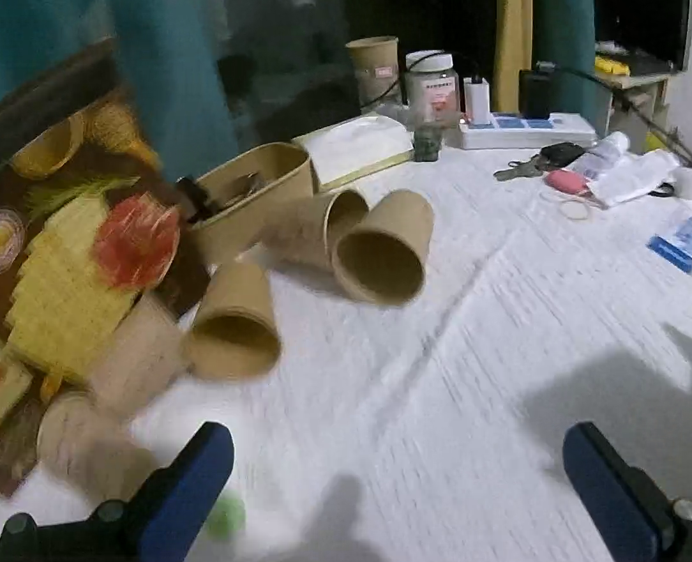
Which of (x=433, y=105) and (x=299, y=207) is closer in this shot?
(x=299, y=207)

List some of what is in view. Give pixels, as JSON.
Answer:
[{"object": "picture box", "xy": [37, 272]}, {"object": "brown paper bowl", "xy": [256, 189]}]

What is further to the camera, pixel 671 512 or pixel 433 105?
pixel 433 105

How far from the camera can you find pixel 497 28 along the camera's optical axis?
0.727 metres

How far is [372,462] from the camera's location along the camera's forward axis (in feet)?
0.749

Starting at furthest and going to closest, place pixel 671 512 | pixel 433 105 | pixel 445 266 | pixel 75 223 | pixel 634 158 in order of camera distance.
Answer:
1. pixel 433 105
2. pixel 634 158
3. pixel 445 266
4. pixel 75 223
5. pixel 671 512

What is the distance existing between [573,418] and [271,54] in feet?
3.596

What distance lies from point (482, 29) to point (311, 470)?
3.294 ft

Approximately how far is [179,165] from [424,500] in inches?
16.33

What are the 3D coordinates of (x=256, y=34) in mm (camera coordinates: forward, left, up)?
(908, 265, 677)

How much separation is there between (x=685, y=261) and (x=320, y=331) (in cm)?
35.9

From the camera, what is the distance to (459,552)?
0.175 metres

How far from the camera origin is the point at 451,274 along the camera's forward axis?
0.332 metres

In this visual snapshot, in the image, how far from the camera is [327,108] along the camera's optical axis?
1107mm

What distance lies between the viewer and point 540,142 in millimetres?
460

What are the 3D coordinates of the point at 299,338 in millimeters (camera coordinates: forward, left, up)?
(316, 38, -46)

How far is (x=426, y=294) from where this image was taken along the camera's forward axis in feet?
1.055

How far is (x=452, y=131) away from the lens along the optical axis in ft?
1.715
